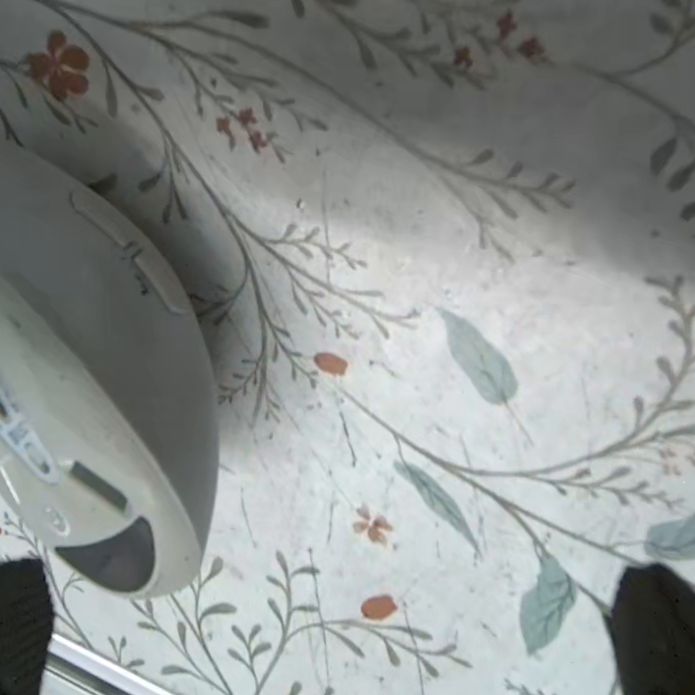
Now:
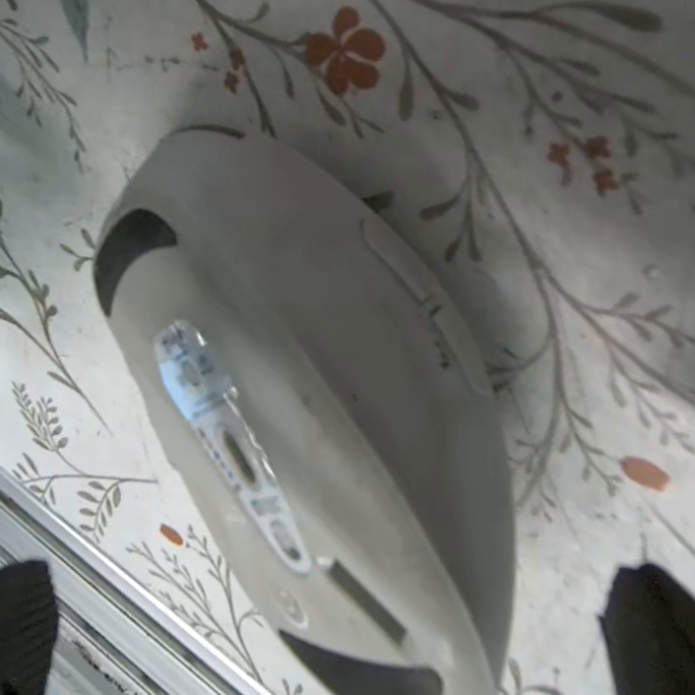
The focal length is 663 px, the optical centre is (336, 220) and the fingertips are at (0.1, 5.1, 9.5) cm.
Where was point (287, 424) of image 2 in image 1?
[8, 348]
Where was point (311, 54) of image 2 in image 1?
[35, 70]
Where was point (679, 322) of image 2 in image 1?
[326, 239]
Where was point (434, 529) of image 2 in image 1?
[121, 400]
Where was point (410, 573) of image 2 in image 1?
[109, 439]
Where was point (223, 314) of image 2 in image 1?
out of view
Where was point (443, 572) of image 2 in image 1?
[130, 431]
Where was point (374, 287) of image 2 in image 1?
[82, 239]
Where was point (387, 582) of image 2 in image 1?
[104, 459]
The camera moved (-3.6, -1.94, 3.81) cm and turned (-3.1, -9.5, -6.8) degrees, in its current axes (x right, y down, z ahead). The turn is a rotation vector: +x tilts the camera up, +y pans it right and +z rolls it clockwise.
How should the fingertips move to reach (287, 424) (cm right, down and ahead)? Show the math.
Same point in image 1: (8, 348)
Lens distortion: small
Without the rotation = (8, 348) rotated by (3.1, 9.5, 6.8) degrees = (128, 274)
Disparity in x = 128 − 287 = -159 px
Pixels from centre = 128 − 336 = -208 px
Depth = (focal length × move right − pixels from centre × move ahead) ÷ disparity = (663 × (-3.6) − (-208) × 3.81) ÷ (-159) = (-2386.8 − (-792.48)) ÷ (-159) = -1594.32 ÷ (-159) = 10.0 cm
Right of the camera ≈ -0.7 cm
Down from the camera ≈ 2.9 cm
From the fingertips = (right, down, depth) − fingertips = (-0.7, 2.9, 10.0) − (0.1, 5.1, 9.5) = (-0.8, -2.2, 0.5) cm
Between the fingers? maybe
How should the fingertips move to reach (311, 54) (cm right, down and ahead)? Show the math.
Same point in image 1: (35, 70)
Lens distortion: small
Without the rotation = (35, 70) rotated by (3.1, 9.5, 6.8) degrees = (176, 14)
Disparity in x = 176 − 311 = -135 px
Pixels from centre = 176 − 336 = -160 px
Depth = (focal length × move right − pixels from centre × move ahead) ÷ disparity = (663 × (-3.6) − (-160) × 3.81) ÷ (-135) = (-2386.8 − (-609.6)) ÷ (-135) = -1777.2 ÷ (-135) = 13.2 cm
Right of the camera ≈ -0.5 cm
Down from the camera ≈ -3.1 cm
From the fingertips = (right, down, depth) − fingertips = (-0.5, -3.1, 13.2) − (0.1, 5.1, 9.5) = (-0.6, -8.2, 3.7) cm
Between the fingers? no
